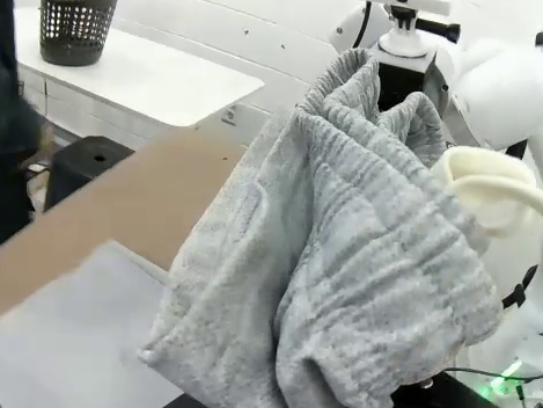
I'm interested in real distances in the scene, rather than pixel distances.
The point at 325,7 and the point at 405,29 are 55.7 in apart.
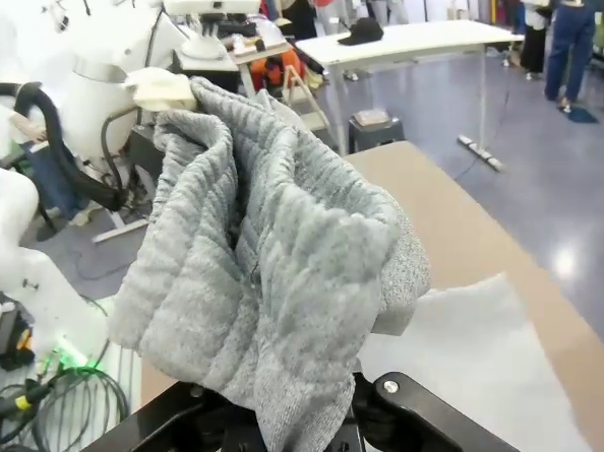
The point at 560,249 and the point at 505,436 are 62.5 in apart.
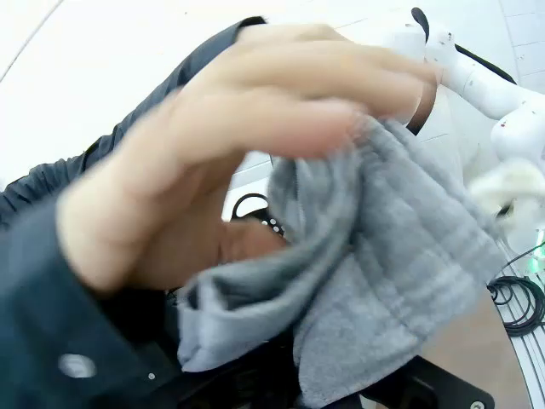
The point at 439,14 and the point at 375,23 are 15.0 in apart.
